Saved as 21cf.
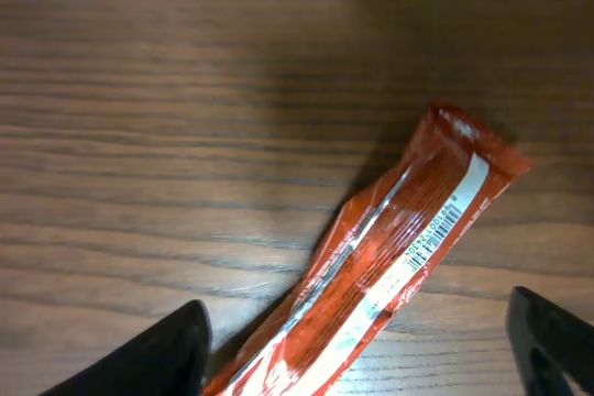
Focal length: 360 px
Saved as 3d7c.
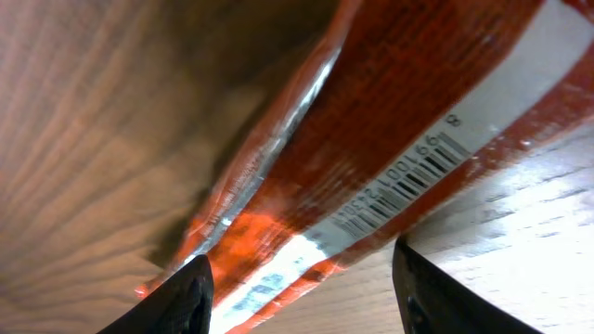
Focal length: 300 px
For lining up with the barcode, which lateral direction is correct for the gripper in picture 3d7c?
right

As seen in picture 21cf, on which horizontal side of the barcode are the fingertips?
left

